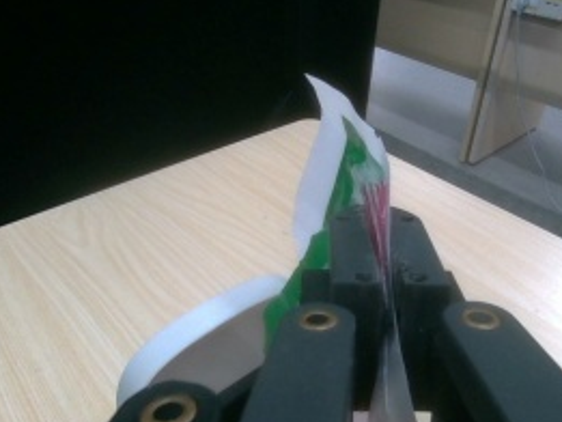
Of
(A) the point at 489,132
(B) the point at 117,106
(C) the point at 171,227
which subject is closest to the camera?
(C) the point at 171,227

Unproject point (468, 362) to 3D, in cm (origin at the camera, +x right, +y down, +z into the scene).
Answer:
(2.5, 2.0, 6.0)

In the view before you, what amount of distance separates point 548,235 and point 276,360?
0.48m

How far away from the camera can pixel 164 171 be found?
563mm

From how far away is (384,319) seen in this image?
83 millimetres

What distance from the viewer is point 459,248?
44.9 cm

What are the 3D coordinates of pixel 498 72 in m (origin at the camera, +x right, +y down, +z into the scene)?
(0.815, -0.522, 1.681)

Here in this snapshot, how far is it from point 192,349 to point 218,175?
16.85 inches

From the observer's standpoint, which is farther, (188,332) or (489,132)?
(489,132)

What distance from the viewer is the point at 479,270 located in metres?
0.42

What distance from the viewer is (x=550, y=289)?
399 millimetres

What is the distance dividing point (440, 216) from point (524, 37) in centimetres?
140.2

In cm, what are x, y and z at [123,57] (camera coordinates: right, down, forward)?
(-33.9, -33.5, 105.3)

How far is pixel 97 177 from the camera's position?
1.13 m

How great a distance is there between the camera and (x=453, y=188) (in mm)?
534

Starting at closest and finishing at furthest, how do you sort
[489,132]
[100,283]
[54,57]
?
[100,283]
[54,57]
[489,132]

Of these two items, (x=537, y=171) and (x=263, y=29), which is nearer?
(x=263, y=29)

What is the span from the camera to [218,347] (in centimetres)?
14.5

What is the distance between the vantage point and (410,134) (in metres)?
2.19

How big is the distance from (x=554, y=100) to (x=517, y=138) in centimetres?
56.0

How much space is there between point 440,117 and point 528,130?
42.9 centimetres

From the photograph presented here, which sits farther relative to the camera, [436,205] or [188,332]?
[436,205]

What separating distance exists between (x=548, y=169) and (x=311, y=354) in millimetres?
2199
